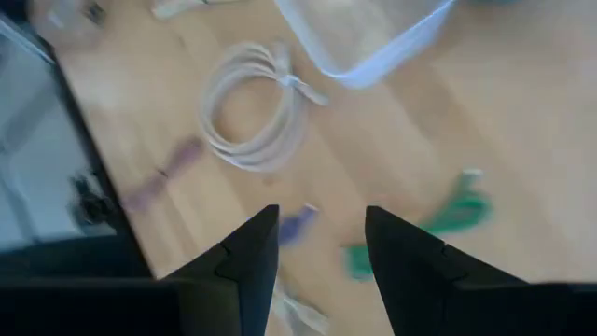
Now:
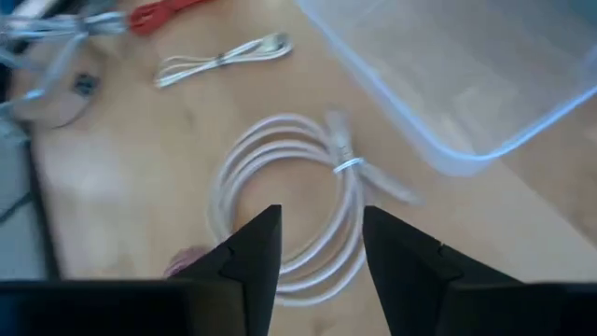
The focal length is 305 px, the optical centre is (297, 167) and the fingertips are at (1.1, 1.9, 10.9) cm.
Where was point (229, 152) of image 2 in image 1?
[211, 71]
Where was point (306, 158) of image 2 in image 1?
[262, 75]
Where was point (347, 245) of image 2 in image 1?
[282, 130]
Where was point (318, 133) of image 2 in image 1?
[269, 57]
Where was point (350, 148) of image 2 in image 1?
[288, 69]
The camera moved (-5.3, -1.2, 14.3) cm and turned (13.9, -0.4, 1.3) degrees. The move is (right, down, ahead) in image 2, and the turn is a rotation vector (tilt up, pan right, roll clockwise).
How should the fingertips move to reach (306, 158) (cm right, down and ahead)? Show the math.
In image 1: (262, 75)
Lens distortion: small
Corrected for the turn = (262, 75) rotated by (-13.9, 0.4, -1.3) degrees = (264, 152)
Shift in x = 264 − 306 = -42 px
Pixels from centre = 264 − 297 = -33 px
Depth = (focal length × move right − pixels from centre × move ahead) ÷ shift = (305 × (-5.3) − (-33) × 14.3) ÷ (-42) = (-1616.5 − (-471.9)) ÷ (-42) = -1144.6 ÷ (-42) = 27.3 cm
Right of the camera = (x − centre x) × depth ÷ focal length = (306 − 297) × 27.3 ÷ 305 = 0.8 cm
Down from the camera = (y − centre y) × depth ÷ focal length = (158 − 167) × 27.3 ÷ 305 = -0.8 cm
From the fingertips = (right, down, depth) − fingertips = (0.8, -0.8, 27.3) − (1.1, 1.9, 10.9) = (-0.3, -2.7, 16.4) cm
Between the fingers? no
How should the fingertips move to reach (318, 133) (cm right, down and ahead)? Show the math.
In image 1: (269, 57)
Lens distortion: small
Corrected for the turn = (269, 57) rotated by (-13.9, 0.4, -1.3) degrees = (271, 136)
Shift in x = 271 − 318 = -47 px
Pixels from centre = 271 − 297 = -26 px
Depth = (focal length × move right − pixels from centre × move ahead) ÷ shift = (305 × (-5.3) − (-26) × 14.3) ÷ (-47) = (-1616.5 − (-371.8)) ÷ (-47) = -1244.7 ÷ (-47) = 26.5 cm
Right of the camera = (x − centre x) × depth ÷ focal length = (318 − 297) × 26.5 ÷ 305 = 1.8 cm
Down from the camera = (y − centre y) × depth ÷ focal length = (133 − 167) × 26.5 ÷ 305 = -3.0 cm
From the fingertips = (right, down, depth) − fingertips = (1.8, -3.0, 26.5) − (1.1, 1.9, 10.9) = (0.7, -4.9, 15.6) cm
Between the fingers? no
